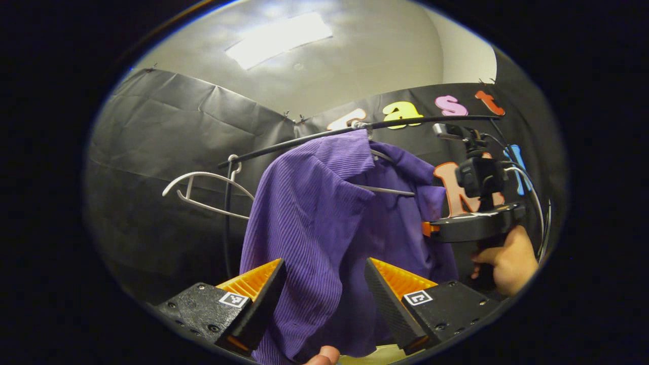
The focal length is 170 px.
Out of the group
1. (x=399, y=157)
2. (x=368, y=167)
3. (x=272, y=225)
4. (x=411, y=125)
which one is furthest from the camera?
(x=411, y=125)

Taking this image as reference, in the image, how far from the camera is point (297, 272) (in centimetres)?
12.8

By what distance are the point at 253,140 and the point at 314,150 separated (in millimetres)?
677

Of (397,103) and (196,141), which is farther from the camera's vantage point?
(397,103)

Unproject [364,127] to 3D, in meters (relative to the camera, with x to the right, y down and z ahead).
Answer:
(0.088, -0.144, 0.324)

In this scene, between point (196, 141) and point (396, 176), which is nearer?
point (396, 176)

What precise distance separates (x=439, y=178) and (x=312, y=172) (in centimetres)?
60.0

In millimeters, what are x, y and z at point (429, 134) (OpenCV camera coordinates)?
(513, -281, 626)

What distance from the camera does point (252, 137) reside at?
0.746 metres

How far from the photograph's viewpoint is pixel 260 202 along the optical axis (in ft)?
0.524

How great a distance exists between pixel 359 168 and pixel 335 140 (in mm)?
61

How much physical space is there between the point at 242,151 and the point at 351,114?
2.151 ft

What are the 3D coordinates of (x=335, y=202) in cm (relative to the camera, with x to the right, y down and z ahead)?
(1.4, 2.0, 17.8)

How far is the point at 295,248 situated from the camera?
0.140 metres

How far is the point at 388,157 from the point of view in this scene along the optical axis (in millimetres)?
312

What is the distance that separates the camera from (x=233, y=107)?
67.0 centimetres

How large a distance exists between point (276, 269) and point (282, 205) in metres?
0.073

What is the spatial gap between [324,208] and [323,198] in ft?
0.038

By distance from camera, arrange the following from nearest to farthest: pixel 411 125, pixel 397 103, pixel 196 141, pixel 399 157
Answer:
1. pixel 399 157
2. pixel 196 141
3. pixel 411 125
4. pixel 397 103

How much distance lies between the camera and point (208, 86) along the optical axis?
0.521 m

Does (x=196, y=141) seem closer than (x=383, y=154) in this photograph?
No

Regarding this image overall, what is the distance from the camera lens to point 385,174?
30.3 cm

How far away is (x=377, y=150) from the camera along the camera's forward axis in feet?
1.040
